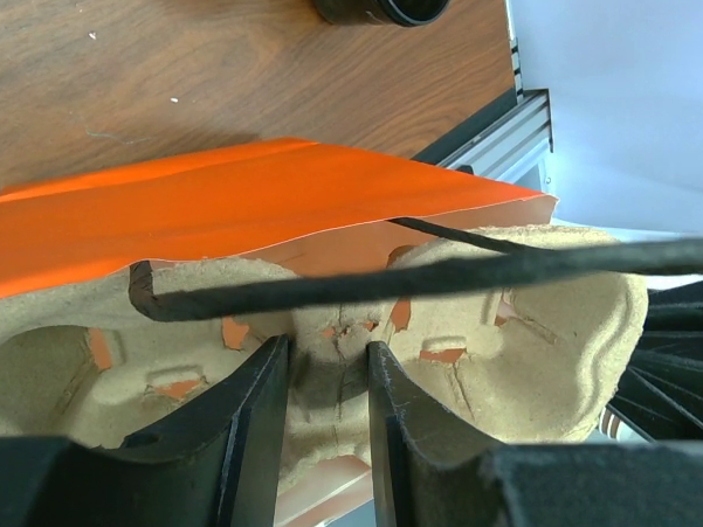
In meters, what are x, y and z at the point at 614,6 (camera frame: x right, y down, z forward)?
(0.316, -0.309, 0.544)

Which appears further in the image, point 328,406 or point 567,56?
point 567,56

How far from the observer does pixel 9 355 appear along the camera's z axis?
0.13 metres

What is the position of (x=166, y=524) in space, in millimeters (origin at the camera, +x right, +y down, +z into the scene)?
(-21, 30, 52)

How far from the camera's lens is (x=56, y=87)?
30.6 centimetres

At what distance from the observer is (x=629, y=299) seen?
15.6 cm

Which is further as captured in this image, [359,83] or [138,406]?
[359,83]

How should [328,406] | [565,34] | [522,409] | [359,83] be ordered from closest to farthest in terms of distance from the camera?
[328,406], [522,409], [359,83], [565,34]

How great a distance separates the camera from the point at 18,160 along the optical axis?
30.2cm

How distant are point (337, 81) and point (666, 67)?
0.41 m

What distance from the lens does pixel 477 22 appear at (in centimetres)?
55.2

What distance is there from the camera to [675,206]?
2.042 ft

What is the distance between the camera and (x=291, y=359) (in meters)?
0.14

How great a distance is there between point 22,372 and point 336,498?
4.61 inches

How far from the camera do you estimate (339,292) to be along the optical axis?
132 millimetres

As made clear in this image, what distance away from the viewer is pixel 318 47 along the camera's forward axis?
1.389 feet

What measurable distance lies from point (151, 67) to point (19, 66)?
0.08 metres

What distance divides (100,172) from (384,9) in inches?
9.36

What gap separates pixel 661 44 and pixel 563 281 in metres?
0.53

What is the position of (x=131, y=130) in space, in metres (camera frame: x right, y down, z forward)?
(-0.165, -0.100, 0.341)

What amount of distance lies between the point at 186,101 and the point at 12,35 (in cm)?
11.2

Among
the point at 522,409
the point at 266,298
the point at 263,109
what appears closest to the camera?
the point at 266,298

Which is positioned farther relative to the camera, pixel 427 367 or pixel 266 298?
pixel 427 367
